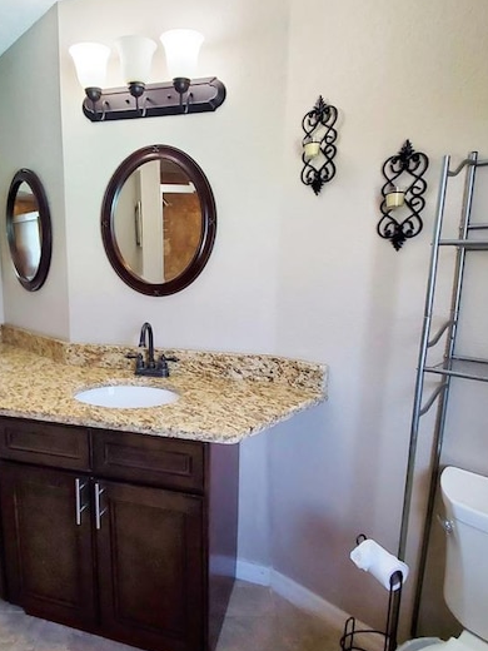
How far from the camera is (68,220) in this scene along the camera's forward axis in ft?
6.07

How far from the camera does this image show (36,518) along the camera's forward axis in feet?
4.66

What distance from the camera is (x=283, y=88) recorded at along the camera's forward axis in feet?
5.25

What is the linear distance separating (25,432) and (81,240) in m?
0.91

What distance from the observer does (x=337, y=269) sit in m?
1.55

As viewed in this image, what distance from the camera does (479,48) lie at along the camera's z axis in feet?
4.16

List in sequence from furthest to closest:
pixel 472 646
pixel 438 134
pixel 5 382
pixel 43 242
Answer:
pixel 43 242 > pixel 5 382 > pixel 438 134 > pixel 472 646

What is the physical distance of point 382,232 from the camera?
1.45m

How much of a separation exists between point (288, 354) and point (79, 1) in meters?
1.71

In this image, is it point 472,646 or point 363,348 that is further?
point 363,348

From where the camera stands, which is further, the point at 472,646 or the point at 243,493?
the point at 243,493

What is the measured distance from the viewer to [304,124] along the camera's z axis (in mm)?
1574

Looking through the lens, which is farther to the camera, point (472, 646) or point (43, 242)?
point (43, 242)

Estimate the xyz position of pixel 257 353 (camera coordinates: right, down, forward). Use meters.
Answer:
(0.04, 0.12, 1.74)

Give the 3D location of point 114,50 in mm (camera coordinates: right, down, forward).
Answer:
(-551, -1142, 1737)

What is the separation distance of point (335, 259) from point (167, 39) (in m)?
0.99

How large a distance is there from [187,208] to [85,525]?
4.13 ft

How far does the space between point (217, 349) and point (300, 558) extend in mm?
918

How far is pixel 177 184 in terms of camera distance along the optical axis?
1724mm

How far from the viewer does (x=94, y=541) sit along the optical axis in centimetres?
137

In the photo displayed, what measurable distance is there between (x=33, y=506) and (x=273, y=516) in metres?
0.97

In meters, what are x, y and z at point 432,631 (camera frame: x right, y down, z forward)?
(0.59, 0.99, 1.43)

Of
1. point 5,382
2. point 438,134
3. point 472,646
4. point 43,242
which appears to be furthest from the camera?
point 43,242
